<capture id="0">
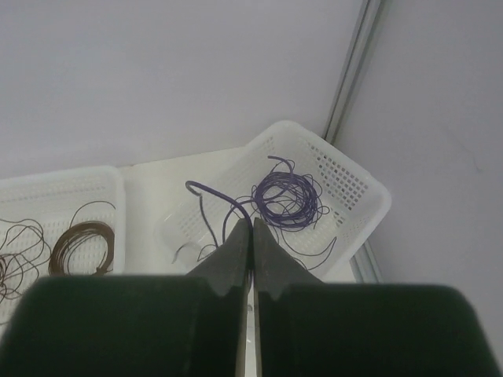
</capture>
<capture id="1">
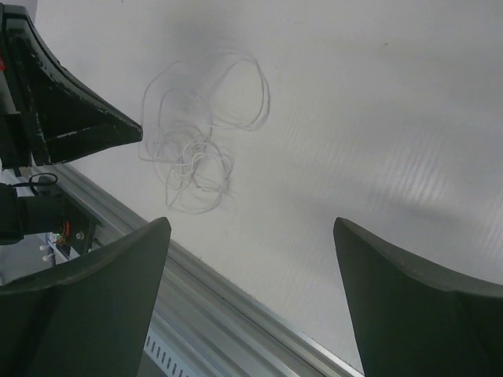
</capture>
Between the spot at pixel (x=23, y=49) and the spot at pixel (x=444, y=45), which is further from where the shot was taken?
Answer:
That would be the spot at pixel (x=444, y=45).
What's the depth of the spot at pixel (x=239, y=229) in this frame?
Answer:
Roughly 32.4 cm from the viewpoint.
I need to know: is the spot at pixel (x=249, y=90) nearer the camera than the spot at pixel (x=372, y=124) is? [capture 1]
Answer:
No.
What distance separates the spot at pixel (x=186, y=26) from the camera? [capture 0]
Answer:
It's roughly 43.5 cm from the lens.
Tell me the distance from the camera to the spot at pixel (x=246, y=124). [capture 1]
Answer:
It's 31.7 cm away.
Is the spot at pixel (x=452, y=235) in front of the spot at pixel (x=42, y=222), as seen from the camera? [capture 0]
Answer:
Yes.
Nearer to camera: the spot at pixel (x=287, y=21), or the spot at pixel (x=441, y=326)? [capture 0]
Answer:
The spot at pixel (x=441, y=326) is in front.
